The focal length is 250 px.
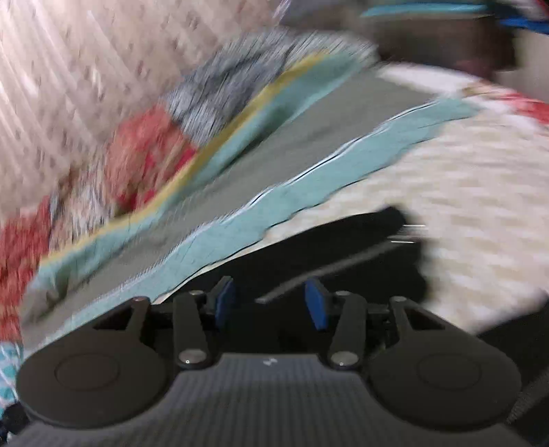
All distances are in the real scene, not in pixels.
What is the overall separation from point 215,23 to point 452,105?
3.660 feet

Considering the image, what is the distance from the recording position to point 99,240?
22.49 inches

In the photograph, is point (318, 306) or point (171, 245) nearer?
point (318, 306)

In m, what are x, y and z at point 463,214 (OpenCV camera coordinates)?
(0.188, -0.009, 0.207)

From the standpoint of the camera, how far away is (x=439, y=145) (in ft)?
0.916

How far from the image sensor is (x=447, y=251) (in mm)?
197

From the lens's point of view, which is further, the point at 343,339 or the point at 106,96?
the point at 106,96

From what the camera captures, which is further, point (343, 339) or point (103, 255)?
point (103, 255)

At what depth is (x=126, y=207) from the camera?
58.0 cm

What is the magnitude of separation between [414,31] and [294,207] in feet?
1.738

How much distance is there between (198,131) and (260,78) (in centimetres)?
20.7

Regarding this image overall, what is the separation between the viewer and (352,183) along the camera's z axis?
1.077 ft

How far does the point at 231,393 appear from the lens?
0.146 ft

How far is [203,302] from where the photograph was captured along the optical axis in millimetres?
97

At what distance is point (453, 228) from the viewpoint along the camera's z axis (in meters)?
0.206

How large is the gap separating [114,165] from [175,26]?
79.6cm

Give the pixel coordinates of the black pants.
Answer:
[343, 248]

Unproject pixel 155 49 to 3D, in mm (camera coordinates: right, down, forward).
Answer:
(-548, -802, 907)

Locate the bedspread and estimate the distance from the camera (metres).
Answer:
[463, 172], 0.235 metres
